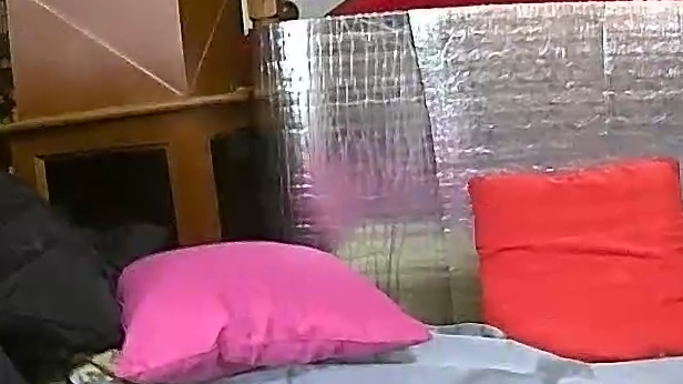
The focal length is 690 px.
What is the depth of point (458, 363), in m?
0.932
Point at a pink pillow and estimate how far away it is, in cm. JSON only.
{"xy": [217, 309], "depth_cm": 86.1}
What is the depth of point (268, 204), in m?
1.425
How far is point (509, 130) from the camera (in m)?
1.270
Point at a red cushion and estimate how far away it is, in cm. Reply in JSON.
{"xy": [587, 274], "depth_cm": 111.0}
